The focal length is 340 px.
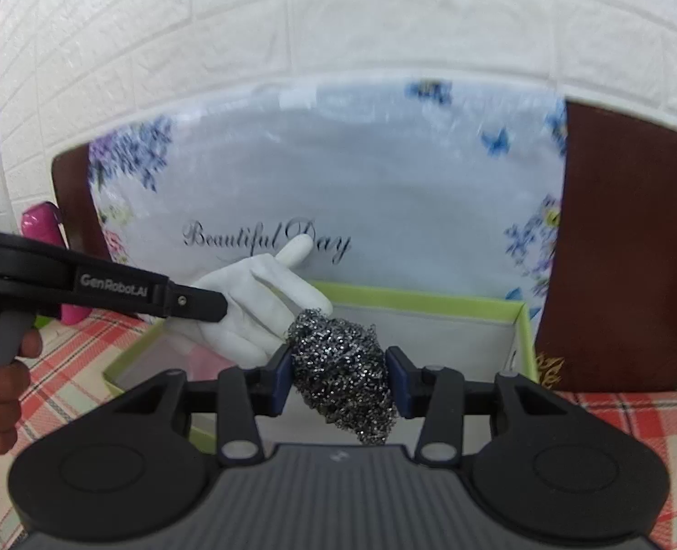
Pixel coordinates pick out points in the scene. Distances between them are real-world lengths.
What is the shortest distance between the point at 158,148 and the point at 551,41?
348 millimetres

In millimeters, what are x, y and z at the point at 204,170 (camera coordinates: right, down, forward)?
(-118, -91, 272)

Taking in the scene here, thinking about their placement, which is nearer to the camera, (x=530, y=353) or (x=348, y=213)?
(x=530, y=353)

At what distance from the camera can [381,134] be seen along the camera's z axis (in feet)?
0.706

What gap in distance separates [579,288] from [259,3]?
348 mm

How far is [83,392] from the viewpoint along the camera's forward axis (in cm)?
28.7

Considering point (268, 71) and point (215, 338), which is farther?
point (268, 71)

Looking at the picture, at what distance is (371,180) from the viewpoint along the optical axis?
0.761 feet

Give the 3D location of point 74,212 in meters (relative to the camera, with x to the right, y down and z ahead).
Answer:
(-0.396, -0.091, 0.387)

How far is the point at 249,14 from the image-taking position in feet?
0.711

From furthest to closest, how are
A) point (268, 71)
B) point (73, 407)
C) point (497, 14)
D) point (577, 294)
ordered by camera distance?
1. point (73, 407)
2. point (268, 71)
3. point (577, 294)
4. point (497, 14)

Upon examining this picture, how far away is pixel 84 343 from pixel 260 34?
17.25 inches

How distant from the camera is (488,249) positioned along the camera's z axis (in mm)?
227

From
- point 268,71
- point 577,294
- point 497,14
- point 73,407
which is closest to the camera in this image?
point 497,14

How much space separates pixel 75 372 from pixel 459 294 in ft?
1.440

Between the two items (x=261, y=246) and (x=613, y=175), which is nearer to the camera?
(x=613, y=175)

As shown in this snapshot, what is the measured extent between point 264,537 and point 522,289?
0.808 feet

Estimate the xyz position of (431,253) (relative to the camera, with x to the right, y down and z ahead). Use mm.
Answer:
(68, -15, 243)

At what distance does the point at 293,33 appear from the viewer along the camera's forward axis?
0.217m

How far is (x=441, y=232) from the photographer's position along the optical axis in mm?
233

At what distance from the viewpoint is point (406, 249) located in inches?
9.75

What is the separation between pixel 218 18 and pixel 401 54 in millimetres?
169

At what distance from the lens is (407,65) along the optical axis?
207 mm
